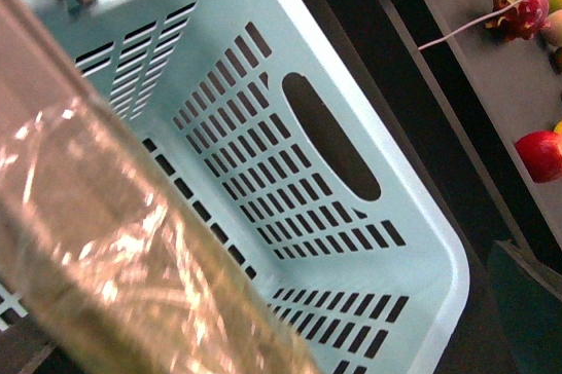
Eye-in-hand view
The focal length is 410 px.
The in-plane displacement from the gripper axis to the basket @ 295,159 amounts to 0.002 meters left and 0.082 meters down.
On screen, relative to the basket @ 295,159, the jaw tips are lower.
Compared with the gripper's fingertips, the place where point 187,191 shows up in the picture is higher.
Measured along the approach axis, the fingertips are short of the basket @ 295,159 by 0.203 meters.
